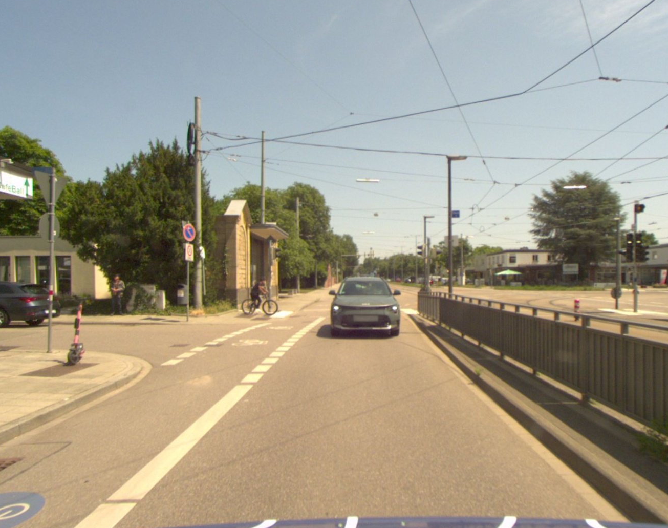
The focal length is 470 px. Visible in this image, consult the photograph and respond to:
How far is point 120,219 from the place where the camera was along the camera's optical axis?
728 inches

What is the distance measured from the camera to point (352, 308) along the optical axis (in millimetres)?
12408

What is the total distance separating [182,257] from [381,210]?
112 ft

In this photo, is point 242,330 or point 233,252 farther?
point 233,252

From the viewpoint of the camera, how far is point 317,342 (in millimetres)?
11697

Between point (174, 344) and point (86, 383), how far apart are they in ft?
13.5

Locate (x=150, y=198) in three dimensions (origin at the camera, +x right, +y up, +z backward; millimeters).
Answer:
(-7010, 2462, -18347)

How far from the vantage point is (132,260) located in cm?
1860

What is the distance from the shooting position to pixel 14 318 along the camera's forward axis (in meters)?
14.2

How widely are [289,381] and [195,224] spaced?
13.3 m

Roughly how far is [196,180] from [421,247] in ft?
33.7

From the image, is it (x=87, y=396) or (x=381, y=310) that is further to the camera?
(x=381, y=310)

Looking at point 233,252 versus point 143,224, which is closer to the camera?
point 143,224

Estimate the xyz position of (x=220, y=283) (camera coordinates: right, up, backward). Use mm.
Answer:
(-5297, -961, -22111)

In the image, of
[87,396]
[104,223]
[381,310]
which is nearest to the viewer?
[87,396]

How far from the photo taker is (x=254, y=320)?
1875 cm

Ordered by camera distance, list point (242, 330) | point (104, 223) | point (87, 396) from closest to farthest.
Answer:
point (87, 396)
point (242, 330)
point (104, 223)

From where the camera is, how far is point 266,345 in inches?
446

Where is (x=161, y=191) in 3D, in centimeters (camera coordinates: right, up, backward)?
(-683, 285, -1904)

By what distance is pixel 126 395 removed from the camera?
281 inches

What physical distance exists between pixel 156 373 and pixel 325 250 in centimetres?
5234

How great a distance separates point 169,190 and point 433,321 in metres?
12.0

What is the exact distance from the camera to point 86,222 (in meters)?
17.8
